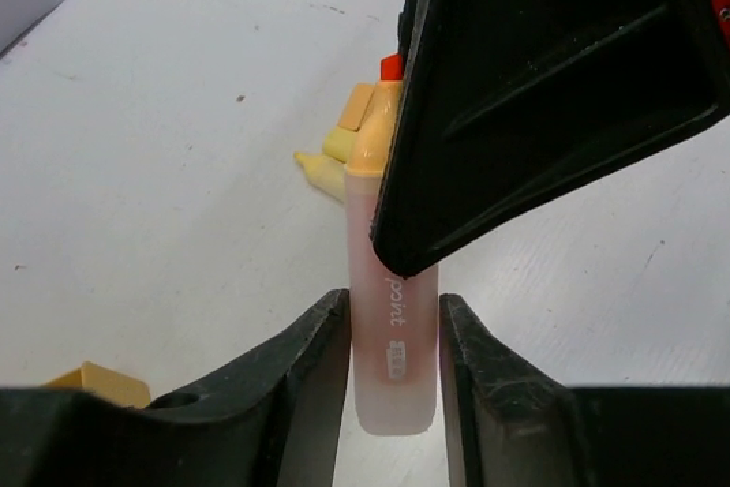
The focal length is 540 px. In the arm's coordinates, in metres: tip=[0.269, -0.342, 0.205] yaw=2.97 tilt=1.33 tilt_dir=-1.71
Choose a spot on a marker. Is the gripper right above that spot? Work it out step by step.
Marker: at (393, 308)
Where the gripper would land: (393, 305)
Error right in the picture: about 0.002 m
Error up in the picture: about -0.005 m
Picture right, in the arm's axes = (cos(yaw), sin(yaw)) = (cos(2.97), sin(2.97)) = (-0.985, 0.171)
Picture up, in the arm's axes = (-sin(yaw), cos(yaw)) = (-0.171, -0.985)
Move = error right * picture right + error up * picture up = 0.002 * (-0.985, 0.171) + (-0.005) * (-0.171, -0.985) = (-0.001, 0.005) m
Goal = tip + move = (0.269, -0.342) + (-0.001, 0.005) = (0.268, -0.337) m
Distance to move = sqrt((-0.001)^2 + 0.005^2) = 0.005 m
Lined up (within 0.02 m)? 0.005 < 0.02, so yes
